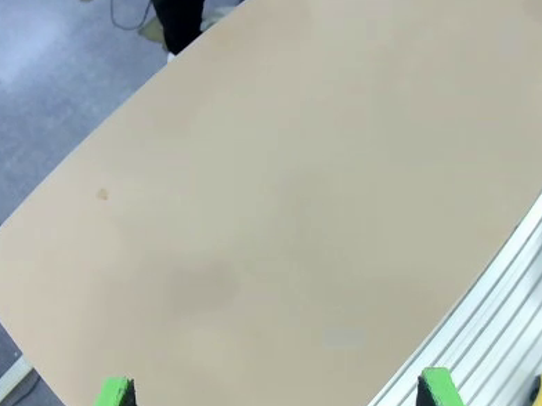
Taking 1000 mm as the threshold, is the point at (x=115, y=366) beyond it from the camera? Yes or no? no
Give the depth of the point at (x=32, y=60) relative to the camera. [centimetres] 199.7 cm
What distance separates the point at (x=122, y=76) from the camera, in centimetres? 191.6 cm
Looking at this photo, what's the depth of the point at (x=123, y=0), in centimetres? 206.8 cm
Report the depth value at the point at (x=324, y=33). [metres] 0.832 m
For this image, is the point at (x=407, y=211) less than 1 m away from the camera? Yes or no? yes
